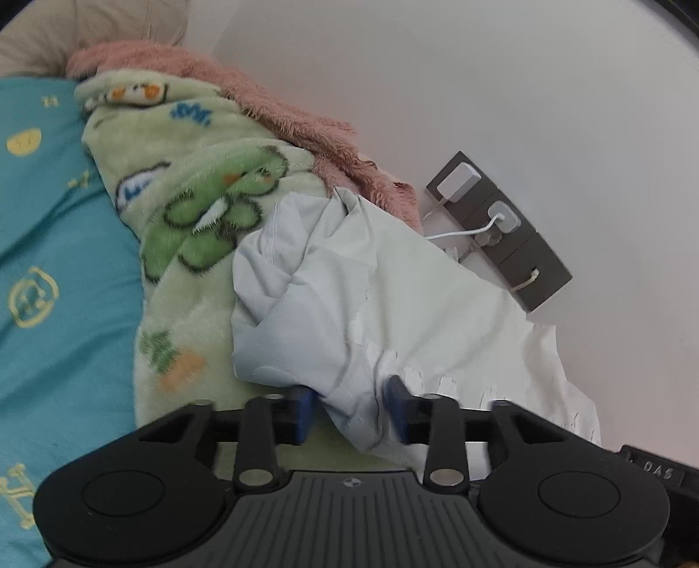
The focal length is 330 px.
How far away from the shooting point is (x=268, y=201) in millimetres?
265

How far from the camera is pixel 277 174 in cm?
29.4

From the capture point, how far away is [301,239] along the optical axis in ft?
0.68

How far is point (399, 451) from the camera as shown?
0.13 m

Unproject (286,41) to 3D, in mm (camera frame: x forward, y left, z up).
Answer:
(602, 166, 649)

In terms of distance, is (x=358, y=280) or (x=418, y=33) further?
(x=418, y=33)

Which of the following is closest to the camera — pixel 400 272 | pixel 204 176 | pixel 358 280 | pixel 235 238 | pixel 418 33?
pixel 358 280

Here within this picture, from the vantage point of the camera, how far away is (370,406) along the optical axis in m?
0.13

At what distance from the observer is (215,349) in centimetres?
18.9

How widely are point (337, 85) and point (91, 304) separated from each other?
57.9 centimetres

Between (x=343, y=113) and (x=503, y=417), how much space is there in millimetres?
623

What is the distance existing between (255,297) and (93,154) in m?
0.40

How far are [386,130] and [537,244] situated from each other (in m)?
0.32

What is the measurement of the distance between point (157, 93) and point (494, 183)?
0.53 metres

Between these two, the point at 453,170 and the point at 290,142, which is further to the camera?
the point at 453,170

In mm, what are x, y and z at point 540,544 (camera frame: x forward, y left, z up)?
(36, -31, -40)

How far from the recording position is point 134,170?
1.032ft

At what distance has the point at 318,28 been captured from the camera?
1.775 feet

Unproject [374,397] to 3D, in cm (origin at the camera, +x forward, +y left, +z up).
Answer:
(13.3, -0.9, -3.9)

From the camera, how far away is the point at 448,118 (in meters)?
0.45

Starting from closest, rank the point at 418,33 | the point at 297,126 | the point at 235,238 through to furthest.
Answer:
the point at 235,238
the point at 297,126
the point at 418,33

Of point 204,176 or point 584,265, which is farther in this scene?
point 584,265

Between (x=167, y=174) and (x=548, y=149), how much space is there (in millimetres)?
498
